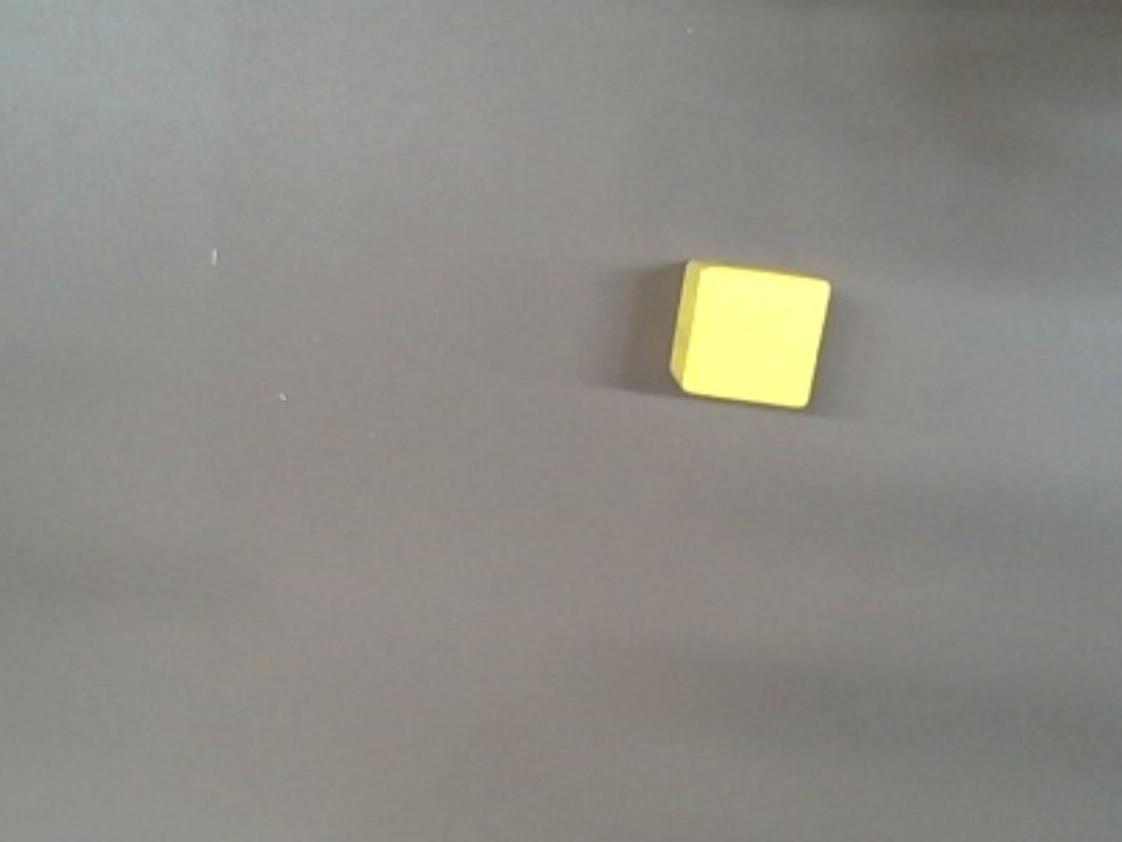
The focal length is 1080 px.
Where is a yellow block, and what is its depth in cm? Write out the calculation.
Pixel: (748, 323)
Edges: (679, 325), (816, 345)
Apparent span = √((816 - 679)² + (345 - 325)²) = 138 px
Physical span ≈ 5.3 cm
Distance = focal length · physical span / apparent span = 1080 · 5.3 / 138 = 41.5 cm
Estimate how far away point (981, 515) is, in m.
0.477
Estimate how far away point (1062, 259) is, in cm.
44.5
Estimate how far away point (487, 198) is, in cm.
45.6
